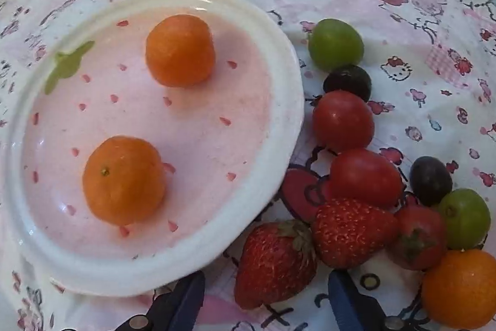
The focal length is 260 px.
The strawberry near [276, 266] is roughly 3.3 centimeters across.
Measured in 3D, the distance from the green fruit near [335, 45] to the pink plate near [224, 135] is 7.9 centimeters.
